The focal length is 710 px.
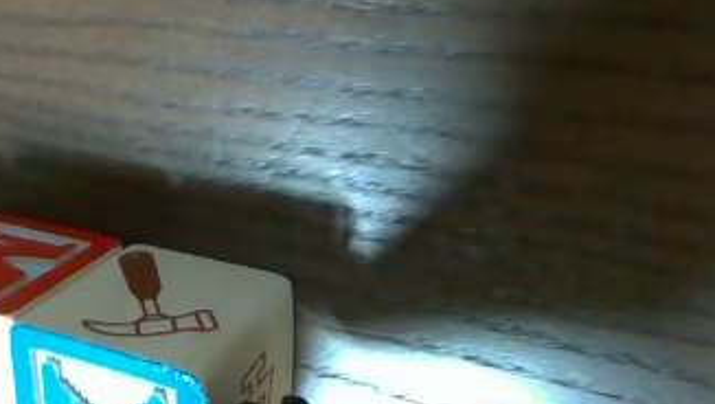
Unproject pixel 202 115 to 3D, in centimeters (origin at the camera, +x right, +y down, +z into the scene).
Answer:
(-2.4, -1.3, 10.6)

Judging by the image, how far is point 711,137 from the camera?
8.9 cm

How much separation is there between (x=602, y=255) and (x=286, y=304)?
0.04 m

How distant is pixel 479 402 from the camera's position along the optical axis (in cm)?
10.8

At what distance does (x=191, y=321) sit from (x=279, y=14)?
0.144 ft

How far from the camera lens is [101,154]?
0.11 meters

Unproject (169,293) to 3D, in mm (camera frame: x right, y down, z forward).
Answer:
(-28, 13, 102)

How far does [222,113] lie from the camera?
10.5 centimetres

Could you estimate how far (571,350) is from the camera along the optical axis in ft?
0.33

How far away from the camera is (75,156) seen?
4.52 inches

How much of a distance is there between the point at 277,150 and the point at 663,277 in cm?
5.3

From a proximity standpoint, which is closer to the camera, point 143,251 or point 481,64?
point 481,64

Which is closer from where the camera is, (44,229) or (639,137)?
(639,137)

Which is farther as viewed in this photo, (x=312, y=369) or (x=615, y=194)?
(x=312, y=369)

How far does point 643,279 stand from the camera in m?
0.10

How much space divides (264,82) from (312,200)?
0.02m

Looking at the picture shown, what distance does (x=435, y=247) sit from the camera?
10.2 cm

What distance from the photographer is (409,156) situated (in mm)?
99

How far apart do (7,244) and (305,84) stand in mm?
56

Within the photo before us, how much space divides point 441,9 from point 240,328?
0.163 feet

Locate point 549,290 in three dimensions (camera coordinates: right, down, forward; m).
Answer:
(0.025, 0.012, 0.100)
